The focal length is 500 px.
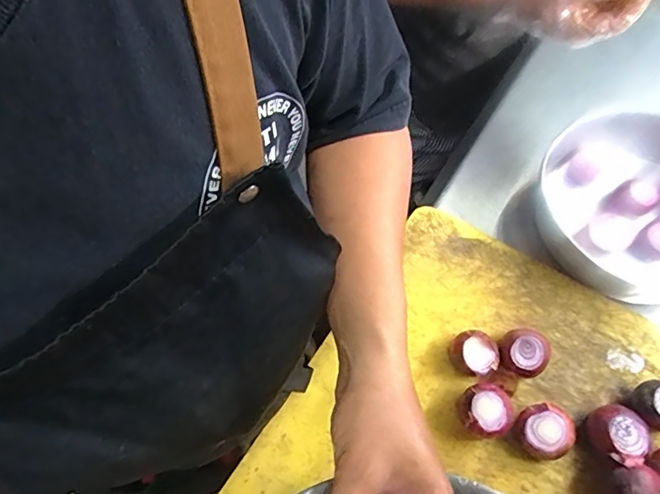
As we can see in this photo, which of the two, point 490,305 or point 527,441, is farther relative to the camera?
point 490,305

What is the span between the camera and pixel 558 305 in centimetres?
52.1

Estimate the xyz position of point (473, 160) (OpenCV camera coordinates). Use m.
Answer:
(0.178, -0.108, 0.628)

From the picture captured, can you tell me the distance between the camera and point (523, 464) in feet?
1.504

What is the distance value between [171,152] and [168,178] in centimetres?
1.1

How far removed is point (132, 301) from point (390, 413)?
15.9 centimetres

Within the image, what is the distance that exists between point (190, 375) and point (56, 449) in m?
0.080

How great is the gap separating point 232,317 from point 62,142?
0.136 m

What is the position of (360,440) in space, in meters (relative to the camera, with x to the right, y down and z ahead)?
(0.017, 0.110, 0.285)

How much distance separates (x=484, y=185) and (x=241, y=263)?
1.417 ft

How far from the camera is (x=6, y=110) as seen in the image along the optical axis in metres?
0.161

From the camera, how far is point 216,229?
240mm

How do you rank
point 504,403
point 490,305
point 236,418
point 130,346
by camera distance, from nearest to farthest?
point 130,346
point 236,418
point 504,403
point 490,305

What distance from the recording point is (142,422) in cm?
28.8

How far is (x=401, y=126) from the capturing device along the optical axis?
0.391 m

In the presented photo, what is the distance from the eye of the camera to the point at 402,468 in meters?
0.279

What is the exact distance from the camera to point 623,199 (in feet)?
1.899

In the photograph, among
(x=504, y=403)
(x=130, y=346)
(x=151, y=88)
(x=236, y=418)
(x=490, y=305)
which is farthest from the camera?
(x=490, y=305)

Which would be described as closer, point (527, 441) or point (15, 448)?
point (15, 448)

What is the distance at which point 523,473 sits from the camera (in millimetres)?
458

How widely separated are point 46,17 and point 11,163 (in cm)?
5.0

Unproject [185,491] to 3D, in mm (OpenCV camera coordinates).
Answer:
(-164, 278, 564)

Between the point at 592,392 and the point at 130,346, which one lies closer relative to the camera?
the point at 130,346
